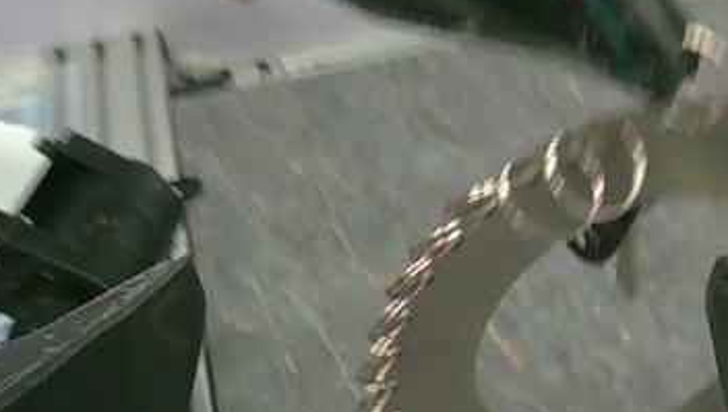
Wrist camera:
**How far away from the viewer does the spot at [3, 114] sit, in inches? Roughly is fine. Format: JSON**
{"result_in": 26}

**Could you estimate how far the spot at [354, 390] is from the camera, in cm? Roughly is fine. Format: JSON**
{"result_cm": 50}

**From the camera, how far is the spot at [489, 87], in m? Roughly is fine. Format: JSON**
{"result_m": 0.65}

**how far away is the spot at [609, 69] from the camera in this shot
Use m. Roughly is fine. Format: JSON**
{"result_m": 0.19}

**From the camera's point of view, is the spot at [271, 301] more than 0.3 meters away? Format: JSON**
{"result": true}

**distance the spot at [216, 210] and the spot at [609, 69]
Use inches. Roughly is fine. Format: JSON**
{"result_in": 17}

